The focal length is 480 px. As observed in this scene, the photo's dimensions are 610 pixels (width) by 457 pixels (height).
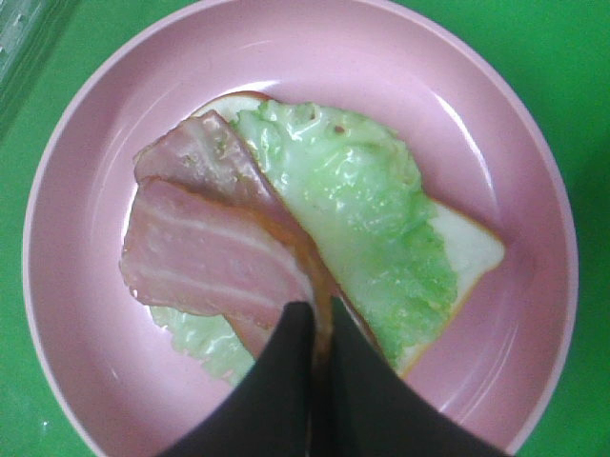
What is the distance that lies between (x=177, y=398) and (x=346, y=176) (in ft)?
0.401

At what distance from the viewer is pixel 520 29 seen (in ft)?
0.631

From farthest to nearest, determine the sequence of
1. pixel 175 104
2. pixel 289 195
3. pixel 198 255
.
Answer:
pixel 175 104 → pixel 289 195 → pixel 198 255

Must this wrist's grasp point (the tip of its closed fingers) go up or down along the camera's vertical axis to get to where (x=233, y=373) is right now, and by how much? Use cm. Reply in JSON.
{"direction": "down", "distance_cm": 3.2}

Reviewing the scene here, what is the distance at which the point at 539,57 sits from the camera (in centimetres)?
19.2

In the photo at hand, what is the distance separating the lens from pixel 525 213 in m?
0.175

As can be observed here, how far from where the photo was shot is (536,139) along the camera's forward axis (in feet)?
0.533

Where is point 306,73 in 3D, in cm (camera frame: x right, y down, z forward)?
(0.1, -5.7, 19.7)

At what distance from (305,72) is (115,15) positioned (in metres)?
0.093

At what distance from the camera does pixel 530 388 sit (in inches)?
6.69

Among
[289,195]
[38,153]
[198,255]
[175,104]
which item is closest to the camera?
[198,255]

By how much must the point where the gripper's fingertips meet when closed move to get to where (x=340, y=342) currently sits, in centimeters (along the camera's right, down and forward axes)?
(0.7, -0.5, -2.6)

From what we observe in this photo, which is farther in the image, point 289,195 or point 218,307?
point 289,195

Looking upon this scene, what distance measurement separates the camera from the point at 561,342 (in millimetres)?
164

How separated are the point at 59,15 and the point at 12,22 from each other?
0.023 metres

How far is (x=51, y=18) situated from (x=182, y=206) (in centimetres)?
12.8

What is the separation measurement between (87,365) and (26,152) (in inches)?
4.07

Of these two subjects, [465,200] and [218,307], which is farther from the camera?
[465,200]

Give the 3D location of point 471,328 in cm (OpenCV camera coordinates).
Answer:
(6.6, 4.7, 19.1)

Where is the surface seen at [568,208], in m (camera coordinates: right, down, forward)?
(0.089, -0.001, 0.162)

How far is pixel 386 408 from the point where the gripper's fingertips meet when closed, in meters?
0.050

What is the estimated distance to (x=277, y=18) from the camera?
0.184 meters

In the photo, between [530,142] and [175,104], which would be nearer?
[530,142]

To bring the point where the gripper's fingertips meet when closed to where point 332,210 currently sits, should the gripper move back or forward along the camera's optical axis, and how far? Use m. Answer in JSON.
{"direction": "forward", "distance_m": 0.058}

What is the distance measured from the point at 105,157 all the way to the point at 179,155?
4.5cm

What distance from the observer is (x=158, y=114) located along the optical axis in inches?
8.01

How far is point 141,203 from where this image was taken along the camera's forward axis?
0.173m
